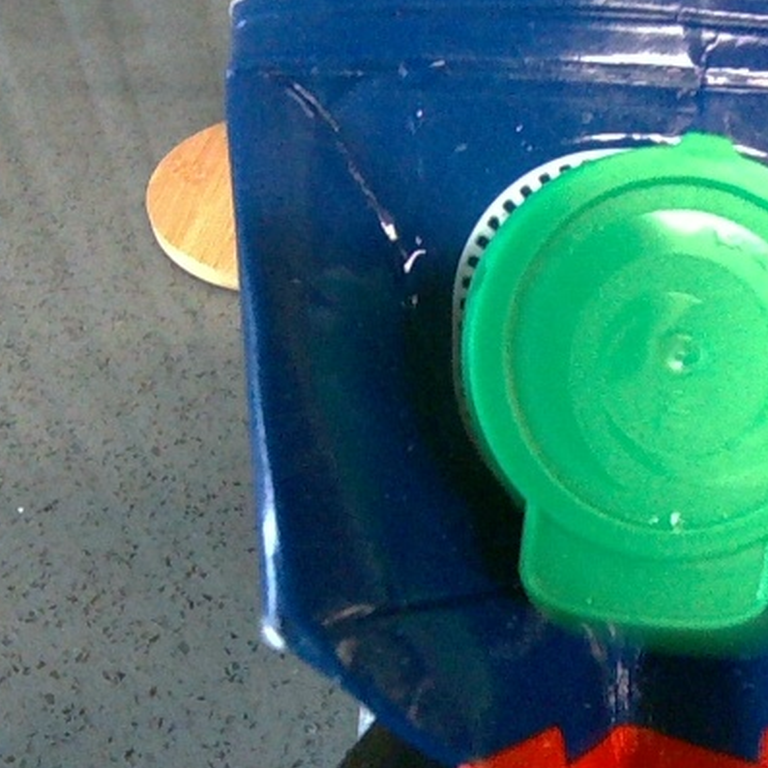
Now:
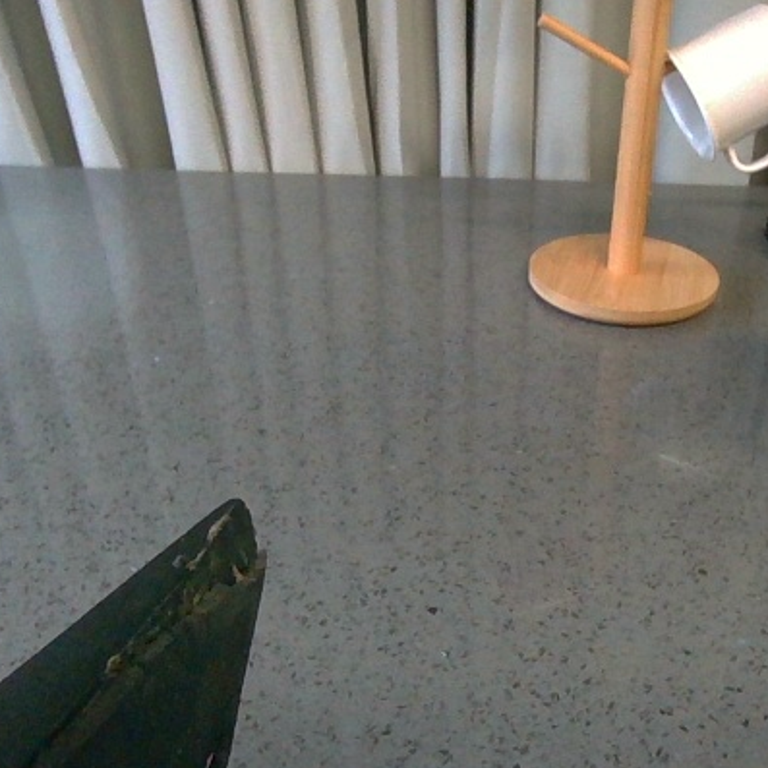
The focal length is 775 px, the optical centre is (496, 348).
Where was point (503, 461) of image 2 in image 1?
[39, 648]
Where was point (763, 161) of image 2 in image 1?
hidden
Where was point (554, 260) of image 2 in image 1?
[188, 176]
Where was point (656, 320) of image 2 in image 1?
hidden
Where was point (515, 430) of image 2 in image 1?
[74, 564]
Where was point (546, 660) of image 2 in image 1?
out of view
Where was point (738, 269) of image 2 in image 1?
hidden
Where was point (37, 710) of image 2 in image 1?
on the gripper
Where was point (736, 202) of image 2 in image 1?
hidden
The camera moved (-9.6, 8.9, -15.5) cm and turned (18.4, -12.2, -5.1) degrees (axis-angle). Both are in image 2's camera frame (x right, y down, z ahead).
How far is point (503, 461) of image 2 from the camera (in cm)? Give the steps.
In image 1: (39, 648)
Lens distortion: small
Corrected for the turn = (39, 648) rotated by (-18.4, 12.2, 5.1) degrees = (144, 890)
Parallax in y = 890 - 461 = 429 px
Pixels from centre = 890 - 348 = 542 px
Depth = (focal length · move down - pixels from centre · move ahead) / parallax = (775 · 8.9 - 542 · (-15.5)) / 429 = (6897.5 - (-8401)) / 429 = 15298.5 / 429 = 35.7 cm
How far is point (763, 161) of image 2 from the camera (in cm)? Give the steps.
In image 1: hidden, so can't triangulate
Depth ≈ 47.6 cm
